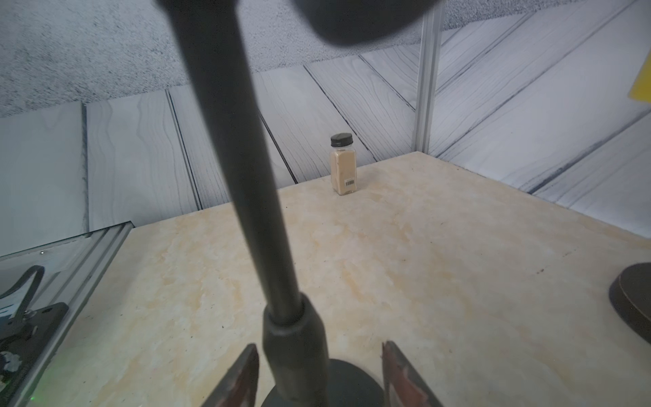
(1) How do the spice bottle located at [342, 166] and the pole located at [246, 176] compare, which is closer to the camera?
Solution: pole
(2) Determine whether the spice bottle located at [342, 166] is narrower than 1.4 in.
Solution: No.
